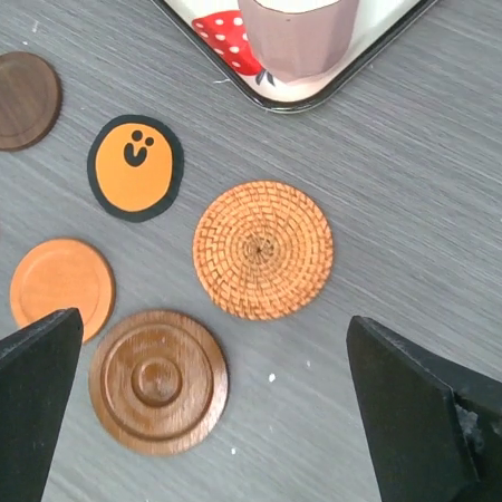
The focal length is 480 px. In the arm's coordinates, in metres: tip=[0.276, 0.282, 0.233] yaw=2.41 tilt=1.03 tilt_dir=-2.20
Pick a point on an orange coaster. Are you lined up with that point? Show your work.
Orange coaster: pixel (263, 248)
Where the gripper would land if it went straight down: (265, 331)
Gap right in the image ≈ -0.001 m
Gap up in the image ≈ 0.064 m
Image right, in the arm's axes = (cos(yaw), sin(yaw)) = (cos(2.41), sin(2.41)) = (-0.744, 0.668)
Image up, in the arm's axes = (-sin(yaw), cos(yaw)) = (-0.668, -0.744)
Move = gap right * image right + gap up * image up = -0.001 * (-0.744, 0.668) + 0.064 * (-0.668, -0.744) = (-0.042, -0.048) m
New position = tip + move = (0.276, 0.282) + (-0.042, -0.048) = (0.234, 0.234) m
Distance to move = sqrt((-0.042)^2 + (-0.048)^2) = 0.064 m
Lined up (within 0.02 m)? 0.064 >= 0.02, so no
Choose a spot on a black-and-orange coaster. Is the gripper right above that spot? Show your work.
Black-and-orange coaster: pixel (135, 155)
Where the gripper would land if it went straight down: (265, 331)
Gap right in the image ≈ -0.105 m
Gap up in the image ≈ 0.144 m
Image right, in the arm's axes = (cos(yaw), sin(yaw)) = (cos(2.41), sin(2.41)) = (-0.744, 0.668)
Image up, in the arm's axes = (-sin(yaw), cos(yaw)) = (-0.668, -0.744)
Move = gap right * image right + gap up * image up = -0.105 * (-0.744, 0.668) + 0.144 * (-0.668, -0.744) = (-0.018, -0.177) m
New position = tip + move = (0.276, 0.282) + (-0.018, -0.177) = (0.258, 0.105) m
Distance to move = sqrt((-0.018)^2 + (-0.177)^2) = 0.178 m
Lined up (within 0.02 m)? 0.178 >= 0.02, so no
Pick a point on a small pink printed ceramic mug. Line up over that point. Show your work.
Small pink printed ceramic mug: pixel (300, 30)
Where the gripper would land if it went straight down: (265, 331)
Gap right in the image ≈ 0.030 m
Gap up in the image ≈ 0.178 m
Image right, in the arm's axes = (cos(yaw), sin(yaw)) = (cos(2.41), sin(2.41)) = (-0.744, 0.668)
Image up, in the arm's axes = (-sin(yaw), cos(yaw)) = (-0.668, -0.744)
Move = gap right * image right + gap up * image up = 0.030 * (-0.744, 0.668) + 0.178 * (-0.668, -0.744) = (-0.141, -0.112) m
New position = tip + move = (0.276, 0.282) + (-0.141, -0.112) = (0.135, 0.170) m
Distance to move = sqrt((-0.141)^2 + (-0.112)^2) = 0.180 m
Lined up to begin with (within 0.02 m)? 0.180 >= 0.02, so no
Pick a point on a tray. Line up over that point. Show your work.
Tray: pixel (368, 39)
Where the gripper would land if it went straight down: (265, 331)
Gap right in the image ≈ 0.084 m
Gap up in the image ≈ 0.224 m
Image right, in the arm's axes = (cos(yaw), sin(yaw)) = (cos(2.41), sin(2.41)) = (-0.744, 0.668)
Image up, in the arm's axes = (-sin(yaw), cos(yaw)) = (-0.668, -0.744)
Move = gap right * image right + gap up * image up = 0.084 * (-0.744, 0.668) + 0.224 * (-0.668, -0.744) = (-0.212, -0.111) m
New position = tip + move = (0.276, 0.282) + (-0.212, -0.111) = (0.064, 0.171) m
Distance to move = sqrt((-0.212)^2 + (-0.111)^2) = 0.239 m
Lined up to begin with (within 0.02 m)? 0.239 >= 0.02, so no
